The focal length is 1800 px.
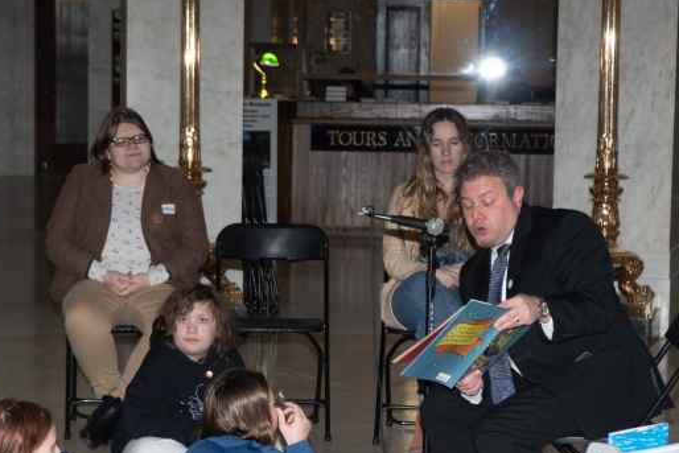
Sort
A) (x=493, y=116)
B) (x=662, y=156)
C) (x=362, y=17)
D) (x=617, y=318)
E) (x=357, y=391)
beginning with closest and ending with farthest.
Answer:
(x=617, y=318) → (x=357, y=391) → (x=662, y=156) → (x=493, y=116) → (x=362, y=17)

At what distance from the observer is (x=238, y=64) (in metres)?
10.6

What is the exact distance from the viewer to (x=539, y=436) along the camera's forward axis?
5.08 m

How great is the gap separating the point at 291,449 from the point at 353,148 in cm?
1024

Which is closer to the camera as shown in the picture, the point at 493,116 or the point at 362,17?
the point at 493,116

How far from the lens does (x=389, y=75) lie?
20906 millimetres

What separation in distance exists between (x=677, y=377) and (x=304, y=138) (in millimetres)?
9927

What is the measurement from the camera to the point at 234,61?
10618mm

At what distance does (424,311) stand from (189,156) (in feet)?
9.67

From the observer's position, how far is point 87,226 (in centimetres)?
723

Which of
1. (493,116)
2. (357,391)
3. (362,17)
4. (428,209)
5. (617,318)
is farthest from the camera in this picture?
(362,17)

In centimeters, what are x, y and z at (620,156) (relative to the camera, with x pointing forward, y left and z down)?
(1016, -157, -39)

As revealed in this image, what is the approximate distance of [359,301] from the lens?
1071 cm

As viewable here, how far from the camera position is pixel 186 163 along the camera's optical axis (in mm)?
9289

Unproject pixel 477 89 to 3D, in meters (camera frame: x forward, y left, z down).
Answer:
(21.26, -1.61, -1.60)

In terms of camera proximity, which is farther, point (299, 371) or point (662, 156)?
point (662, 156)

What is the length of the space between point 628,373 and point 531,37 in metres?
17.4

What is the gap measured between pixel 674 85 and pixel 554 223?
197 inches

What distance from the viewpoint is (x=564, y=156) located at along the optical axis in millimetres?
10115

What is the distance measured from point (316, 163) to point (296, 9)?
6196 mm

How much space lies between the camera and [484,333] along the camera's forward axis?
499 cm

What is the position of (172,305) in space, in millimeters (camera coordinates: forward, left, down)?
(6112, 568, 269)
